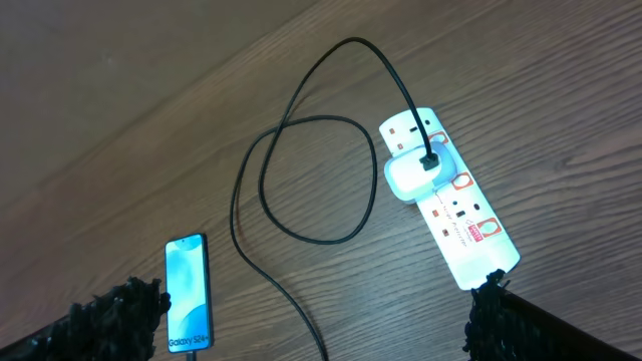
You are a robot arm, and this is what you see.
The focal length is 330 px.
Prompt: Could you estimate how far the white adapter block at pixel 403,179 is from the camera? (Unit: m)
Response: It's roughly 0.337 m from the lens.

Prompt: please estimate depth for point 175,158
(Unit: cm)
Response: The depth is 55.4 cm.

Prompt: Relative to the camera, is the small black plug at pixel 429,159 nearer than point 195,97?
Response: Yes

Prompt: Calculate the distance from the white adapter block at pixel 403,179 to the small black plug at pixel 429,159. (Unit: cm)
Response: About 3.3 cm.

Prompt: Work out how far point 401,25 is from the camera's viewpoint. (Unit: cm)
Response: That's 44.6 cm.

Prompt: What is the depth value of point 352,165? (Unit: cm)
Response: Depth: 42.5 cm.

